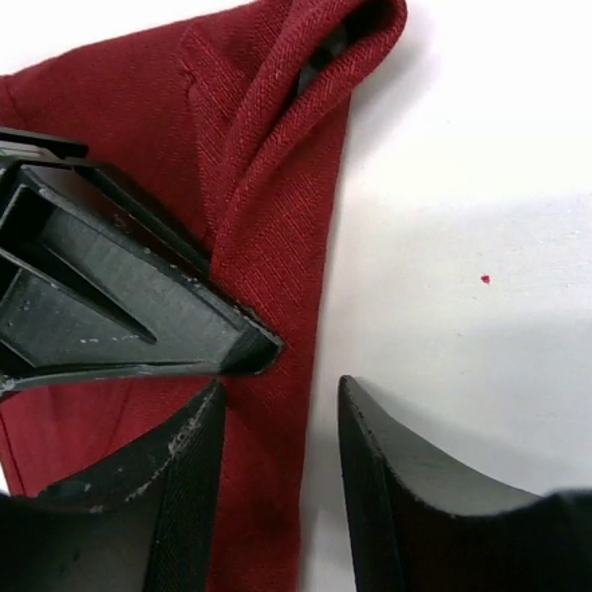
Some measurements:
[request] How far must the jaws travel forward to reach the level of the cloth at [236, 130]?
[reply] ~4.2 cm
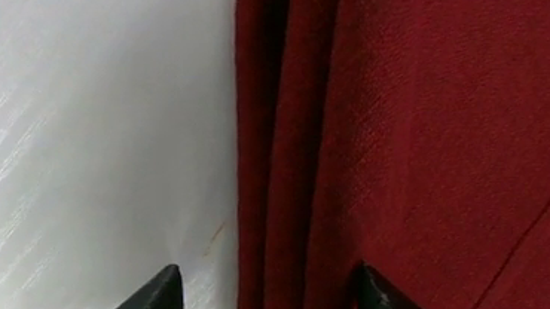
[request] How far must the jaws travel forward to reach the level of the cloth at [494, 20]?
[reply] ~5.6 cm
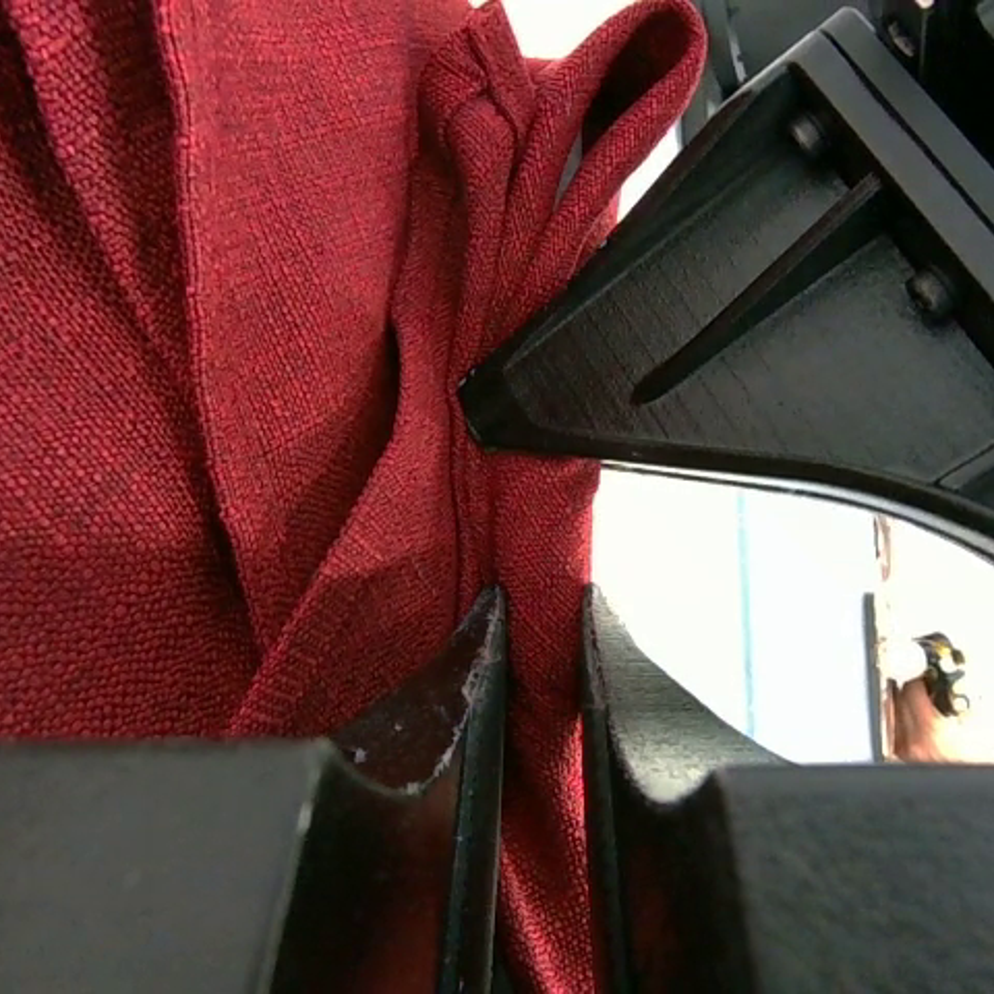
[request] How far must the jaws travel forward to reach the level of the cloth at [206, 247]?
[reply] ~2.3 cm
